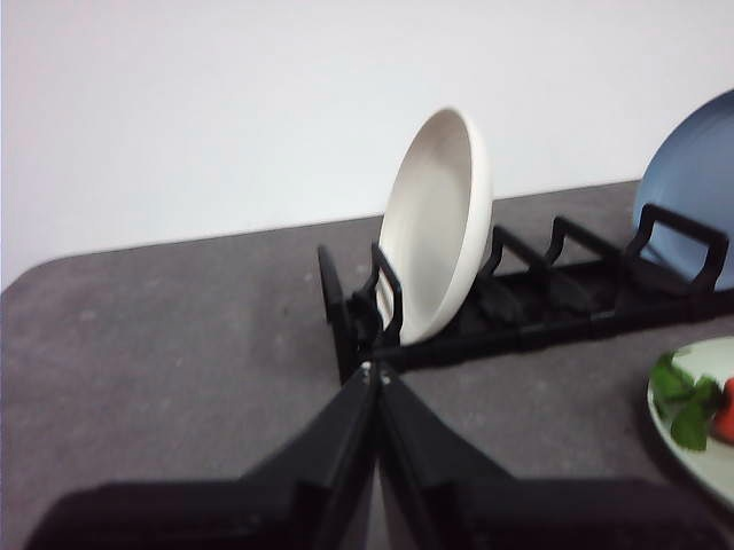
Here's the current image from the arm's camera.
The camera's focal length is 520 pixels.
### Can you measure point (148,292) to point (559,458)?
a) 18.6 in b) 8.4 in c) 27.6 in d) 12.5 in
a

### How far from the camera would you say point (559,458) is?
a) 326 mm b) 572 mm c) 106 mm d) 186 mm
a

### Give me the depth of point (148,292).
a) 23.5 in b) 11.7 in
a

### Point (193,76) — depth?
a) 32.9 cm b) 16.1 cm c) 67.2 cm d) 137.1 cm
c

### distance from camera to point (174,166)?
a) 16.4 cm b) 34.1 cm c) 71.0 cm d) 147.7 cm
c

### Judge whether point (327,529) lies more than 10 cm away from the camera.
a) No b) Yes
a

